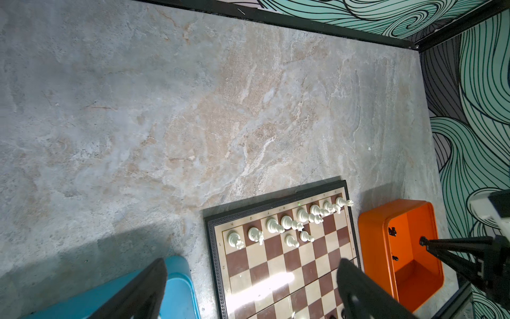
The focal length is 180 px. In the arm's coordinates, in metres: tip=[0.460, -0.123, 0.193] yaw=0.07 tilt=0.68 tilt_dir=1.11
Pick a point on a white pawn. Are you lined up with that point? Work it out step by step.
White pawn: at (255, 235)
Where the gripper would land, going straight down: (201, 215)
Offset right in the image ≈ 0.072 m
Offset up in the image ≈ -0.027 m
Image right, in the arm's axes = (cos(yaw), sin(yaw)) = (cos(0.07), sin(0.07)) = (0.998, 0.070)
Image up, in the arm's axes = (-sin(yaw), cos(yaw)) = (-0.070, 0.998)
Move = offset right · image right + offset up · image up = 0.072 · (0.998, 0.070) + (-0.027) · (-0.070, 0.998) = (0.074, -0.022) m
Goal = tip + move = (0.460, -0.123) + (0.074, -0.022) = (0.534, -0.145) m
Distance to move = √(0.074² + (-0.022)²) = 0.077 m
Lined up (within 0.02 m)? 0.077 ≥ 0.02, so no
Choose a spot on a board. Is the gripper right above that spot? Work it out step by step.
Board: at (275, 280)
Where the gripper would land, going straight down: (201, 215)
Offset right in the image ≈ 0.114 m
Offset up in the image ≈ -0.101 m
Image right, in the arm's axes = (cos(yaw), sin(yaw)) = (cos(0.07), sin(0.07)) = (0.998, 0.070)
Image up, in the arm's axes = (-sin(yaw), cos(yaw)) = (-0.070, 0.998)
Move = offset right · image right + offset up · image up = 0.114 · (0.998, 0.070) + (-0.101) · (-0.070, 0.998) = (0.121, -0.093) m
Goal = tip + move = (0.460, -0.123) + (0.121, -0.093) = (0.581, -0.216) m
Distance to move = √(0.121² + (-0.093)²) = 0.153 m
Lined up (within 0.02 m)? 0.153 ≥ 0.02, so no
